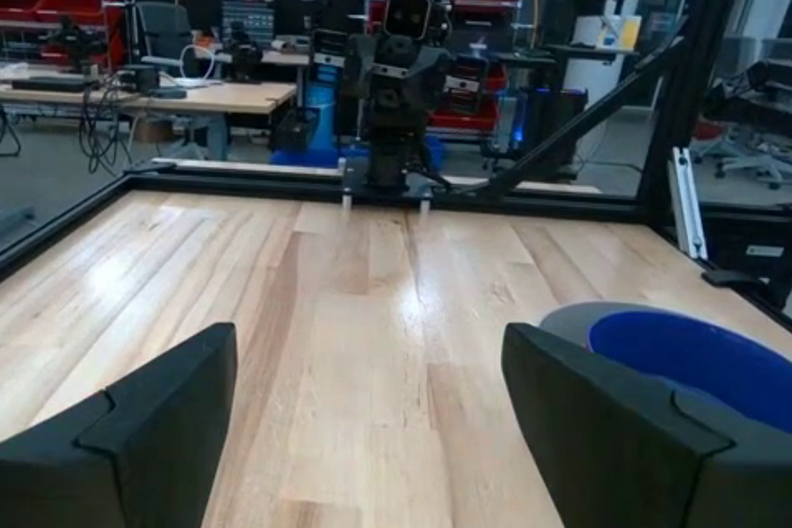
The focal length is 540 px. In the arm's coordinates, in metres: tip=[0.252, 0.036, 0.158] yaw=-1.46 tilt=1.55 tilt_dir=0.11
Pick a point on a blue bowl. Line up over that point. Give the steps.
Blue bowl: at (678, 350)
Going straight down, the gripper lands: below the image
Error right in the image ≈ 0.230 m
Error up in the image ≈ 0.214 m
Image right, in the arm's axes = (cos(yaw), sin(yaw)) = (cos(-1.46), sin(-1.46)) = (0.111, -0.994)
Image up, in the arm's axes = (-sin(yaw), cos(yaw)) = (0.994, 0.111)
Move = error right × image right + error up × image up = 0.230 × (0.111, -0.994) + 0.214 × (0.994, 0.111) = (0.238, -0.205) m
New position = tip + move = (0.252, 0.036) + (0.238, -0.205) = (0.490, -0.169) m
Length of the move = √(0.238² + (-0.205)²) = 0.314 m
Lined up already (within 0.02 m)? 0.314 ≥ 0.02, so no
